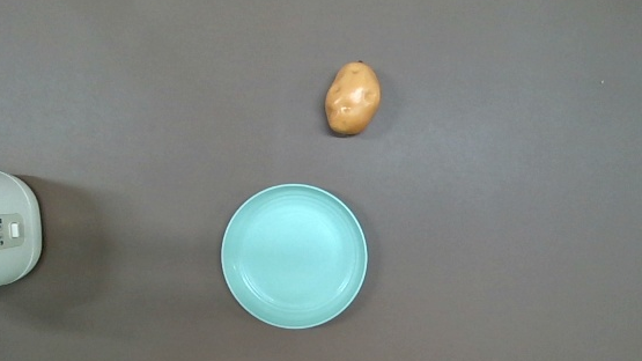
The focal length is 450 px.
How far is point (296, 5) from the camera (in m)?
0.593
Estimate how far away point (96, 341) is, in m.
0.642
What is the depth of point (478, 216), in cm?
61.2
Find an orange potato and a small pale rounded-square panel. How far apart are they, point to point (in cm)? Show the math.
Orange potato: pixel (353, 96), depth ≈ 54.7 cm
Small pale rounded-square panel: pixel (2, 231), depth ≈ 54.1 cm
Gap in the image plane ≈ 46.1 cm
Depth gap = 54.7 - 54.1 = 0.6 cm
Distance = √(gap in the image plane² + depth gap²) = √(46.1² + 0.6²) = 46.1 cm
